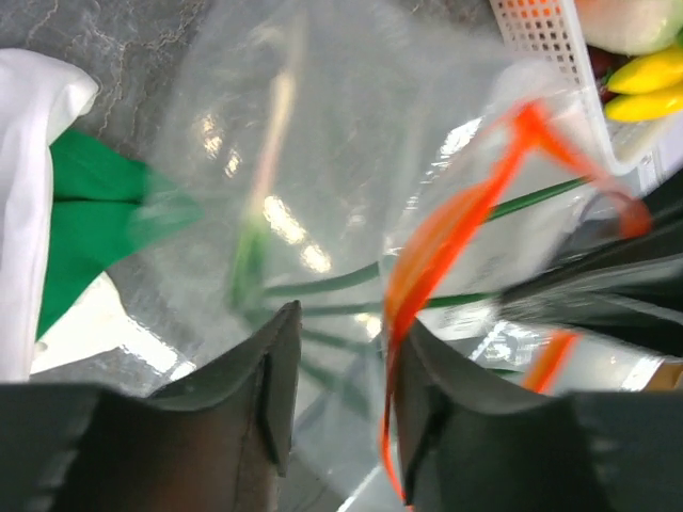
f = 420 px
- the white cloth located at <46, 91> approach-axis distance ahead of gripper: 0.120 m
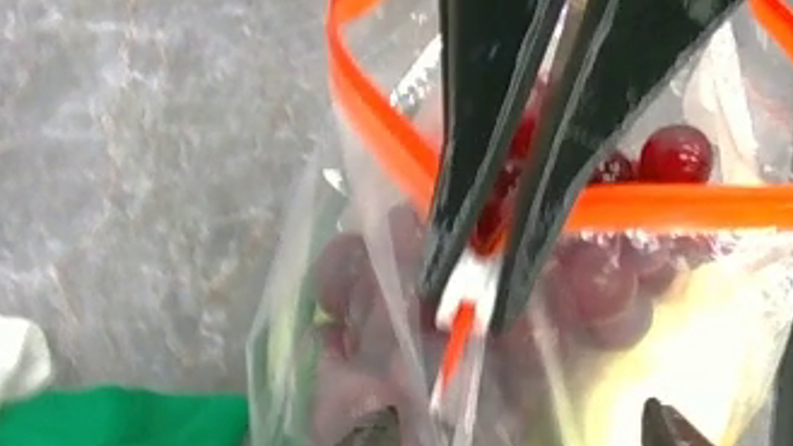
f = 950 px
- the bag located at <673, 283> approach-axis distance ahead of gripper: 0.065 m
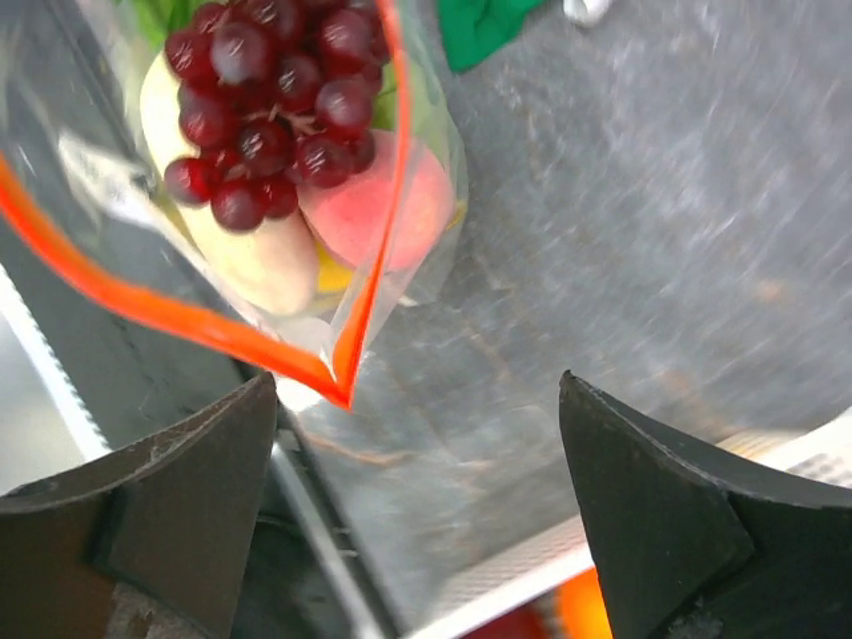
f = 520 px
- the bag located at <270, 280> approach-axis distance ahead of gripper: 0.076 m
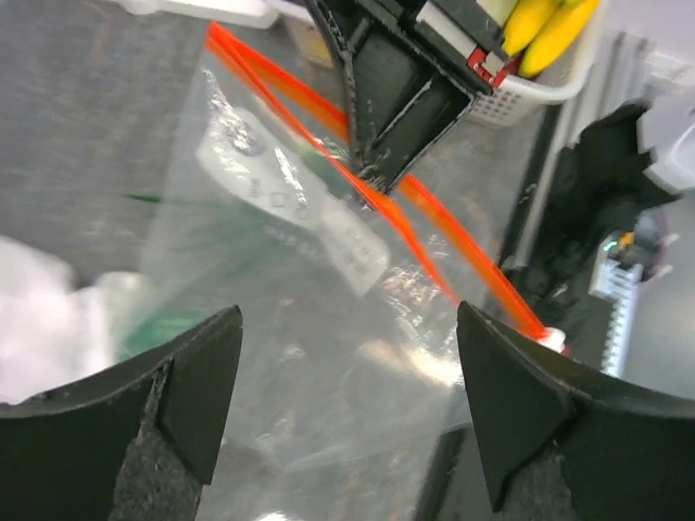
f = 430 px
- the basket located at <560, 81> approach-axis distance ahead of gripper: 0.329 m
